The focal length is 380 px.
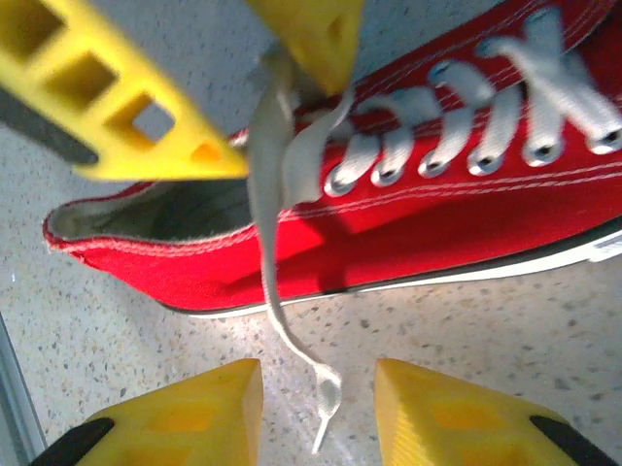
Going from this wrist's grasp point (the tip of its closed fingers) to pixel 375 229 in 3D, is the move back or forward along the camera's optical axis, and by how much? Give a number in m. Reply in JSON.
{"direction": "forward", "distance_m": 0.033}

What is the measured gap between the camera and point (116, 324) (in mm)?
211

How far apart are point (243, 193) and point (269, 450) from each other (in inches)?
4.47

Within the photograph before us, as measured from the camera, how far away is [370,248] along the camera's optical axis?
12.6cm

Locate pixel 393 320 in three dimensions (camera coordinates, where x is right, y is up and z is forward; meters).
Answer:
(0.033, -0.034, 0.153)

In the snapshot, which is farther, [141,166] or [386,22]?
[386,22]

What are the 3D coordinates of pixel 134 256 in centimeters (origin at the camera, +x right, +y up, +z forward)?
(-6.3, -0.7, 13.4)

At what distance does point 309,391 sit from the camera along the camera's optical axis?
162 millimetres

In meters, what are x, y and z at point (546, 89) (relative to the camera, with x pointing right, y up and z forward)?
(0.065, 0.041, 0.104)

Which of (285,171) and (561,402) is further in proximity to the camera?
(561,402)

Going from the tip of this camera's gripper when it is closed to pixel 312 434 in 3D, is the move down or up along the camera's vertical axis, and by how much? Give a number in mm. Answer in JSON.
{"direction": "down", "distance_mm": 48}

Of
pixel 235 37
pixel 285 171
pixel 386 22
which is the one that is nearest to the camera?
pixel 285 171

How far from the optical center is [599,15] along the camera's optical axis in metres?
0.105

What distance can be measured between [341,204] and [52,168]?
0.788 ft

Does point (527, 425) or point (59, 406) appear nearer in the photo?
point (527, 425)

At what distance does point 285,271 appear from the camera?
13.6 cm

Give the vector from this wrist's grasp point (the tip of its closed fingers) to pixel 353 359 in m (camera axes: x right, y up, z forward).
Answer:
(0.015, -0.016, 0.064)

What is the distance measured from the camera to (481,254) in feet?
0.381

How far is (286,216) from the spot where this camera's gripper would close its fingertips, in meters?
0.046

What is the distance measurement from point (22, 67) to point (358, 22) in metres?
0.069

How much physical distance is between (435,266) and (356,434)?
3.10 inches

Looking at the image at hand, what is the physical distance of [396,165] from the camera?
0.106 meters

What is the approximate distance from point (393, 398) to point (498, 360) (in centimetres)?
8.3

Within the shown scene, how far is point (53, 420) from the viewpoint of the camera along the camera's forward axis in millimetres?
217

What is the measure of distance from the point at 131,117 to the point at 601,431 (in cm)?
16.3

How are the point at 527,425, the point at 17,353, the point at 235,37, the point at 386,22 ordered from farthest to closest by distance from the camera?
the point at 17,353
the point at 235,37
the point at 386,22
the point at 527,425

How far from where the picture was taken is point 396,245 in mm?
124
